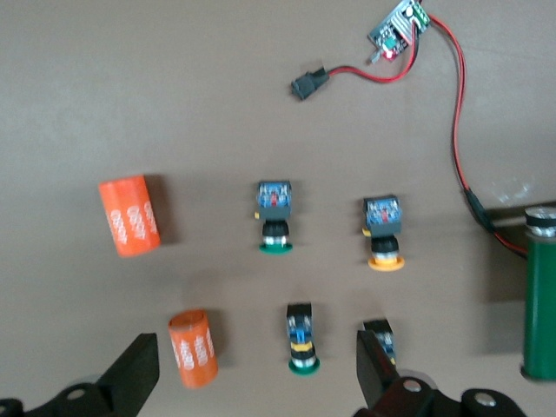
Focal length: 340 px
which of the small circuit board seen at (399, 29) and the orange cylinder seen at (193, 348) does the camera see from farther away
The orange cylinder, by depth.
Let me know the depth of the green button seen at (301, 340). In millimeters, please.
The camera is 383mm from the green button seen at (301, 340).
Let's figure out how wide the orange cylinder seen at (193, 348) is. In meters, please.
Somewhere near 0.044m.
